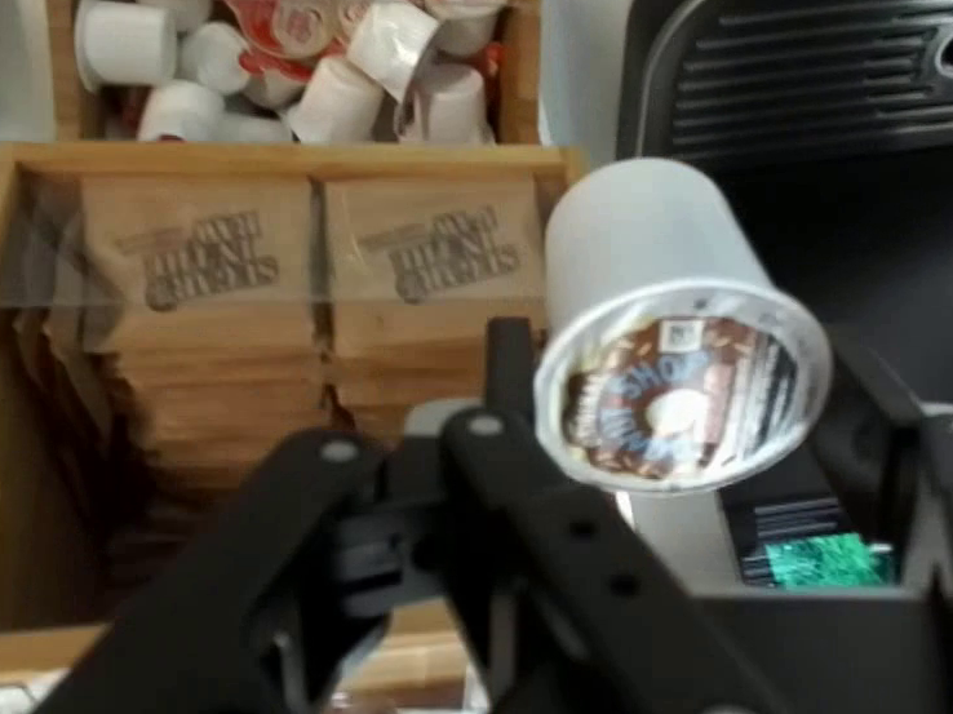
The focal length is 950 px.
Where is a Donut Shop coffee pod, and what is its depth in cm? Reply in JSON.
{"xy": [685, 369], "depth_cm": 15.1}
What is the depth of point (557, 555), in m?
0.091
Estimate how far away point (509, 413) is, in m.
0.128
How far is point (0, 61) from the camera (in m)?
0.395
